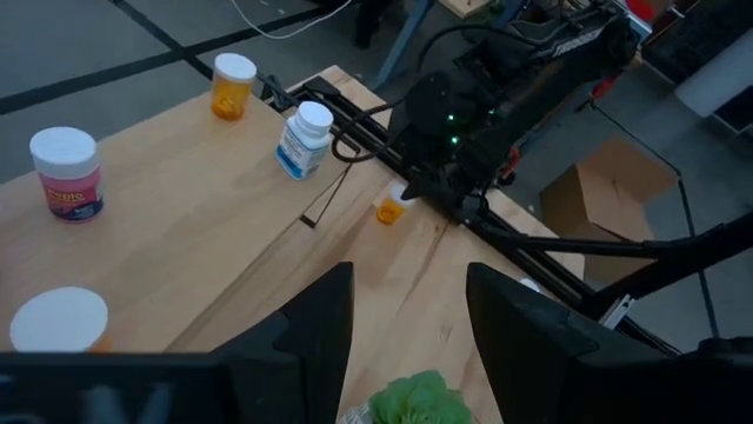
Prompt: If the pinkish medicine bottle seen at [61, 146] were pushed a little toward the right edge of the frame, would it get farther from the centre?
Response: no

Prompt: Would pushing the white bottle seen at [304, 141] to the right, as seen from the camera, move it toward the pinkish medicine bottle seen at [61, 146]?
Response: no

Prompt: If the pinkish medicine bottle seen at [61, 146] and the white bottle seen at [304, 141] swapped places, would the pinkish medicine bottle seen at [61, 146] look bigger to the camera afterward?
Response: no

